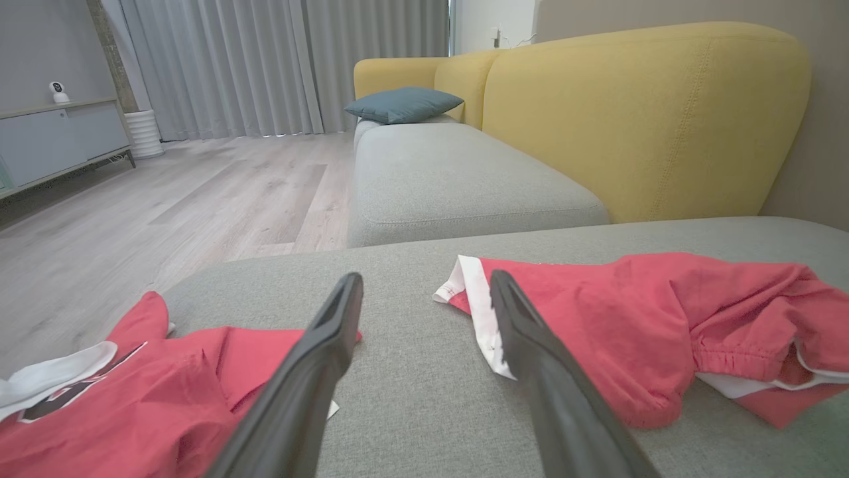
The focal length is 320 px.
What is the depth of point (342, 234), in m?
1.33
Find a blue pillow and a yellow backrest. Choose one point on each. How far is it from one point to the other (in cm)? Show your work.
Blue pillow: at (403, 104), depth ≈ 161.1 cm
Yellow backrest: at (651, 113), depth ≈ 61.9 cm
Gap in the image plane ≈ 72.2 cm
Depth gap = 161.1 - 61.9 = 99.2 cm
Total distance = √(gap in the image plane² + depth gap²) = √(72.2² + 99.2²) = 122.7 cm
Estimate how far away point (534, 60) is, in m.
1.08
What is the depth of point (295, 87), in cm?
326.3
